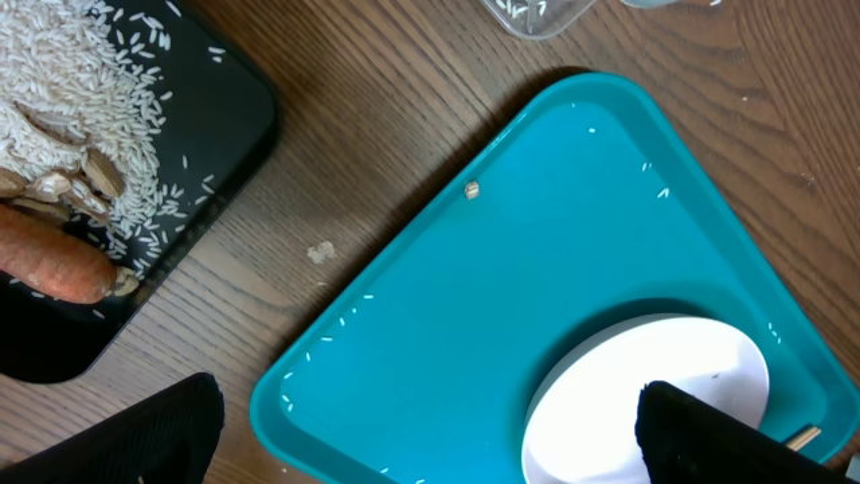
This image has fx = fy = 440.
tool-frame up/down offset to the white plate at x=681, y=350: 13.2 cm down.
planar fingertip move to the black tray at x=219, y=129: 10.3 cm to the left, then 2.9 cm up.
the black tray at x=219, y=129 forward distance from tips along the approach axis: 14.4 cm.
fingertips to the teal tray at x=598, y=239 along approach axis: 17.2 cm.
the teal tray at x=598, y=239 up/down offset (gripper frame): 4.4 cm down.
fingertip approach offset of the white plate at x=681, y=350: 17.3 cm.
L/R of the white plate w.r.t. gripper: Right.
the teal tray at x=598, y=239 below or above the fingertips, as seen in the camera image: Above.
